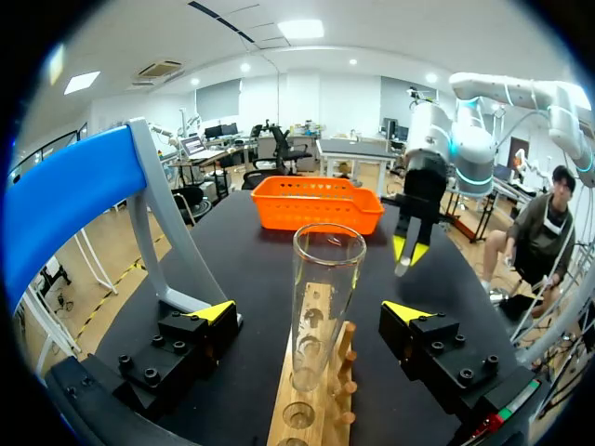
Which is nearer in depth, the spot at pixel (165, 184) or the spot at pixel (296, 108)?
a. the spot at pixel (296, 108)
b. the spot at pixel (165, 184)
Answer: b
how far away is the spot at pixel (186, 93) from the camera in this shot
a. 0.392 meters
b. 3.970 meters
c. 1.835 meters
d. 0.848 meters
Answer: b
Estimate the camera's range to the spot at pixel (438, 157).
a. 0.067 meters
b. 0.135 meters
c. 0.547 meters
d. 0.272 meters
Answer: d
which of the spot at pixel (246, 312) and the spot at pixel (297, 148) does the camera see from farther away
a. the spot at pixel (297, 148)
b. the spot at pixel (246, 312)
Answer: a
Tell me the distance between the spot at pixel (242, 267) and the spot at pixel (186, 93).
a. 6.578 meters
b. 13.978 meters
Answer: a
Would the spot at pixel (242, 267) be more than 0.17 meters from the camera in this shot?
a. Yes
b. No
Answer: a
